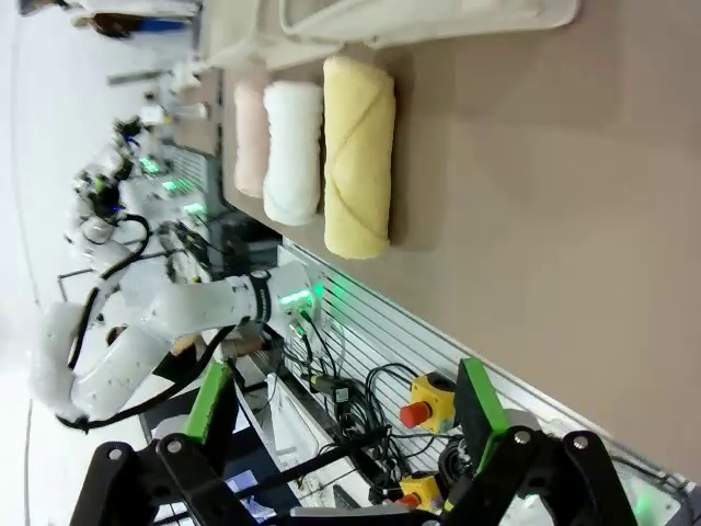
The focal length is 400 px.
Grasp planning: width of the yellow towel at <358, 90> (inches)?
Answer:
approximately 2.7in
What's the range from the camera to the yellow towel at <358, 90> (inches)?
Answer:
approximately 14.9in
